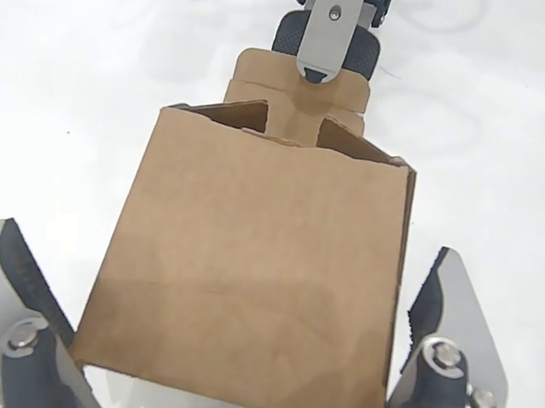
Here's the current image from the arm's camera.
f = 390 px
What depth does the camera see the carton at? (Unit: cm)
Approx. 10.1 centimetres.
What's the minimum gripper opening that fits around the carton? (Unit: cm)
Approx. 7.9 centimetres.
